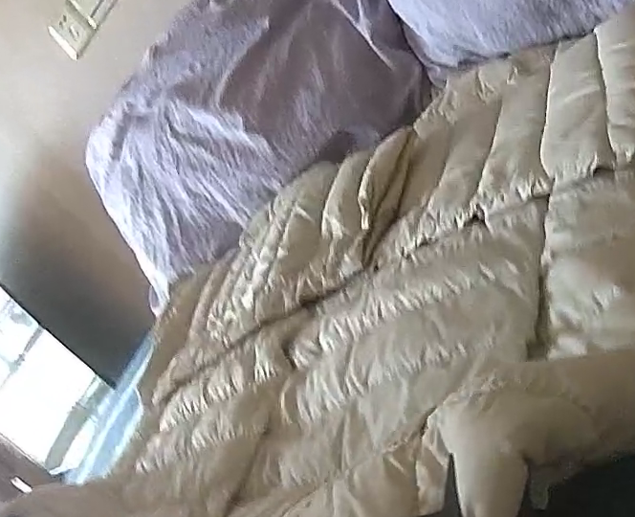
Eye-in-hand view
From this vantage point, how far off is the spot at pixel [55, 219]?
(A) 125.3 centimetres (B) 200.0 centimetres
A
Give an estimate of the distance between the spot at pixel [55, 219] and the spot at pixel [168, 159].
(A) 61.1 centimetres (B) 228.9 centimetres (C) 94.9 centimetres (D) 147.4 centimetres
A
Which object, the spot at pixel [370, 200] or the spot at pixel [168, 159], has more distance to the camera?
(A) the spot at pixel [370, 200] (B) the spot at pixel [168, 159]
B
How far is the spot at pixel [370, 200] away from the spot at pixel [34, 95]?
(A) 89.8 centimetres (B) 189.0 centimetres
A
